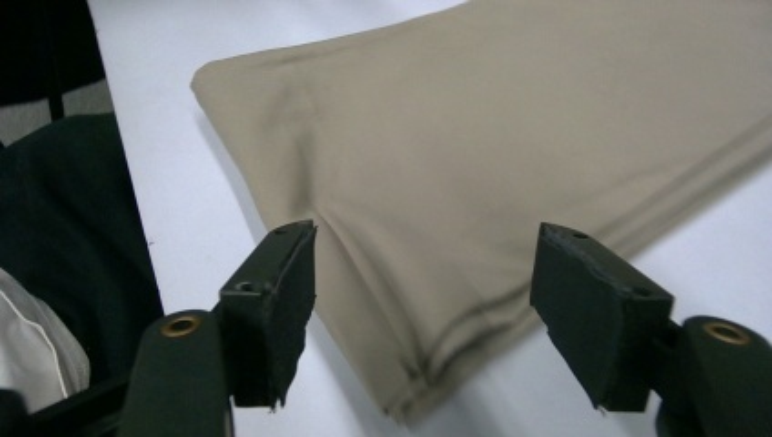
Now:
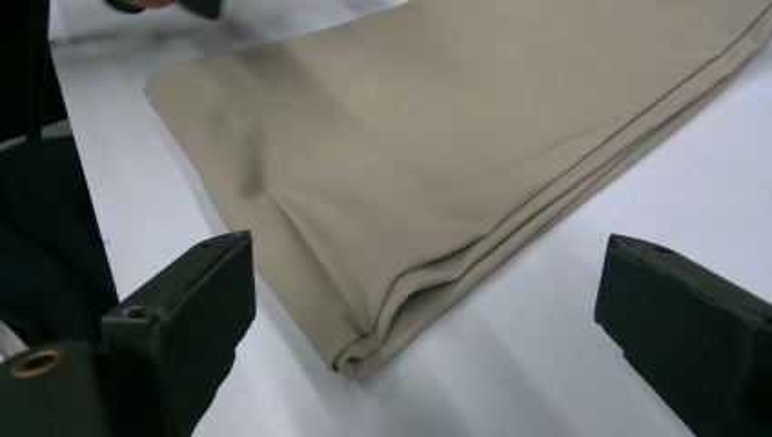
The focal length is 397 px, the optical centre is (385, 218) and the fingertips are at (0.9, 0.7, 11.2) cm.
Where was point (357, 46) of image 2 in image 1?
[413, 52]
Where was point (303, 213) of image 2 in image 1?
[351, 235]
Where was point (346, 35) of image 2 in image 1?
[402, 37]
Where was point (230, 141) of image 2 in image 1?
[279, 147]
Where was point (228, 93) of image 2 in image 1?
[279, 96]
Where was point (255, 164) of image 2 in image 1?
[304, 176]
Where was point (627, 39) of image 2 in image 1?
[709, 62]
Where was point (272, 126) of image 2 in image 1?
[322, 135]
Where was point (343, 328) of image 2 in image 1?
[395, 370]
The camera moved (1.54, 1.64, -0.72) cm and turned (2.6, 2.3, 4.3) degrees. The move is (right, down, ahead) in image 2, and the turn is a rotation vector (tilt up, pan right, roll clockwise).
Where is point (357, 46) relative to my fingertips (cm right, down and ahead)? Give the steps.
Match in image 1: (413, 52)
Lens distortion: small
Corrected for the turn = (413, 52) rotated by (-2.6, -2.3, -4.3) degrees = (385, 72)
Disparity in x = 385 - 357 = 28 px
Pixels from centre = 385 - 385 = 0 px
Depth = (focal length * move right - pixels from centre * move ahead) / disparity = (397 * 1.54 - 0 * (-0.72)) / 28 = (611.38 - 0) / 28 = 611.38 / 28 = 21.8 cm
Right of the camera = (x - centre x) * depth / focal length = (357 - 385) * 21.8 / 397 = -1.5 cm
Down from the camera = (y - centre y) * depth / focal length = (46 - 218) * 21.8 / 397 = -9.4 cm
From the fingertips = (right, down, depth) - fingertips = (-1.5, -9.4, 21.8) - (0.9, 0.7, 11.2) = (-2.4, -10.1, 10.6) cm
Between the fingers? no
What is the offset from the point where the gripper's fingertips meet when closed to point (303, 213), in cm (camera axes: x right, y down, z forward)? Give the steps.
Match in image 1: (351, 235)
Lens distortion: small
Corrected for the turn = (351, 235) rotated by (-2.6, -2.3, -4.3) degrees = (337, 256)
Disparity in y = 256 - 213 = 43 px
Pixels from centre = 256 - 218 = 38 px
Depth = (focal length * move down - pixels from centre * move ahead) / disparity = (397 * 1.64 - 38 * (-0.72)) / 43 = (651.08 - (-27.36)) / 43 = 678.44 / 43 = 15.8 cm
Right of the camera = (x - centre x) * depth / focal length = (303 - 385) * 15.8 / 397 = -3.3 cm
Down from the camera = (y - centre y) * depth / focal length = (213 - 218) * 15.8 / 397 = -0.2 cm
From the fingertips = (right, down, depth) - fingertips = (-3.3, -0.2, 15.8) - (0.9, 0.7, 11.2) = (-4.2, -0.9, 4.6) cm
Between the fingers? no
